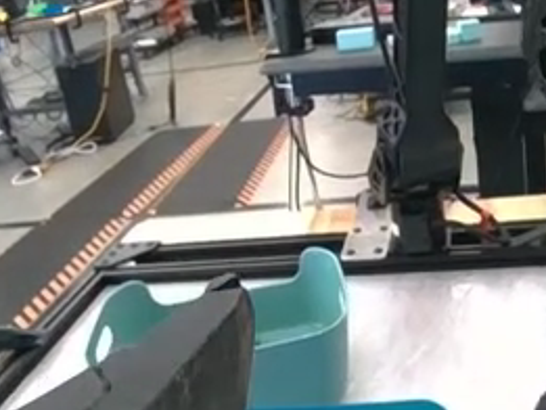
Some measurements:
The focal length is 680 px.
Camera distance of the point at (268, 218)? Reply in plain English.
Along the camera's viewing axis, the point at (268, 218) is 90.4 cm out.
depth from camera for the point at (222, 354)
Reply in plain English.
Measured from the camera, the point at (222, 354) is 8.8 cm away.
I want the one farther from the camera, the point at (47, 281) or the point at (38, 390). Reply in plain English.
Of the point at (47, 281) and the point at (38, 390), the one sitting further away is the point at (47, 281).
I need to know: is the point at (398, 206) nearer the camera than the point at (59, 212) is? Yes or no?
Yes
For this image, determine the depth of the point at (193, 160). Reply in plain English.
The range from the camera to the point at (193, 160) is 392.4 cm.
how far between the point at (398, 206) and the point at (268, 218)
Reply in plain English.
The actual distance between the point at (398, 206) and the point at (268, 218) is close to 23.3 cm.
